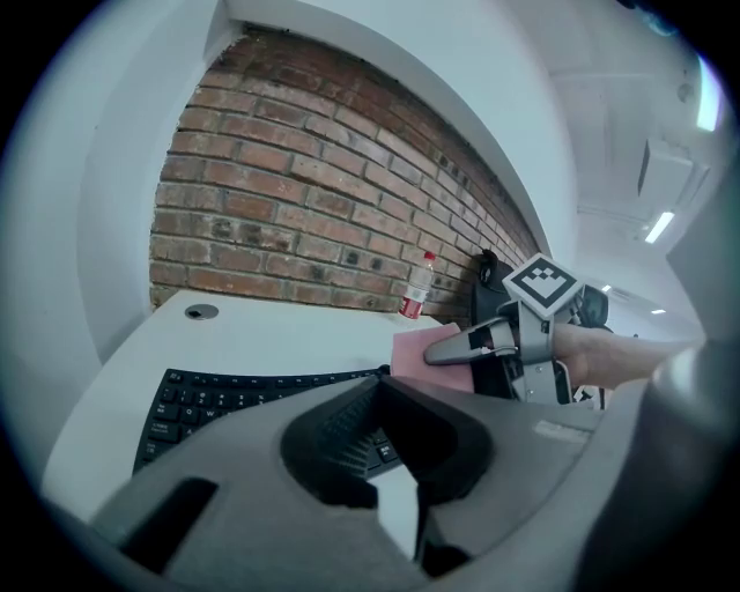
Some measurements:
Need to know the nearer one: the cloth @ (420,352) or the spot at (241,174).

cloth @ (420,352)

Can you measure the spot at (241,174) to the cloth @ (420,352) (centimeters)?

48.9

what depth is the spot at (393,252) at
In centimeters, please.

52.8

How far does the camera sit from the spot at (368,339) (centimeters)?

38.3

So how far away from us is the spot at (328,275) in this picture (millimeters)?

457

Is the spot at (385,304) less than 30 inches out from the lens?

Yes

